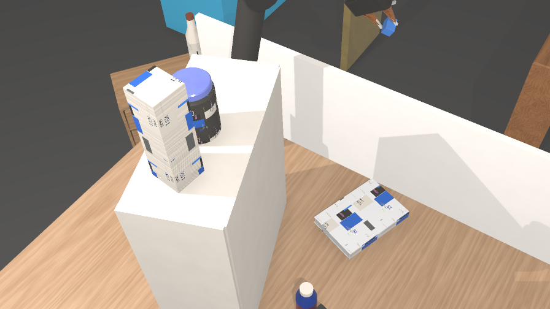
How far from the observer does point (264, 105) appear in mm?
1074

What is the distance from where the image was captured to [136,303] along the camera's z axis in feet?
4.400

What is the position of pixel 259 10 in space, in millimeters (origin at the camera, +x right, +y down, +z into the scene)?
(-36, -329, 1269)

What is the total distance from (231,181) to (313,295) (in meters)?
0.408

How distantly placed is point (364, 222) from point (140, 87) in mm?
800

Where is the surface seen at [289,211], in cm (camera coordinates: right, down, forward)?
(3.9, 15.2, 149.3)

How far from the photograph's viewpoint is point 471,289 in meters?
1.328

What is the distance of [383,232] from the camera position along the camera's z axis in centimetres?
142.4

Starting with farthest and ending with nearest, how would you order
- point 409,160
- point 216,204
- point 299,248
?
point 409,160 → point 299,248 → point 216,204

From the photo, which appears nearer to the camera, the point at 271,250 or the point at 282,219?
the point at 271,250

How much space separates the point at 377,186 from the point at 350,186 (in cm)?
7.7

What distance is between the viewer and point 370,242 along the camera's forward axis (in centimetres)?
141.0

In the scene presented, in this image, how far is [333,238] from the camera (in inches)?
55.79

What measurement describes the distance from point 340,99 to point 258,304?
595 mm

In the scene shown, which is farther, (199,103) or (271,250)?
(271,250)

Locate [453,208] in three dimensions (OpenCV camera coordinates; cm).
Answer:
(50.4, 15.3, 157.0)

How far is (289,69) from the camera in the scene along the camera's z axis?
1.578 metres

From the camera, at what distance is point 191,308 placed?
1.180m

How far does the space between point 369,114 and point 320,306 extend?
21.59 inches

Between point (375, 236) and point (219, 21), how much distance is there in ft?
2.517

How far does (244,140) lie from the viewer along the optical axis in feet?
3.340

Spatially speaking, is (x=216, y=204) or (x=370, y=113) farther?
(x=370, y=113)

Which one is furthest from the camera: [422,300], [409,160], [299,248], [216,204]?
[409,160]
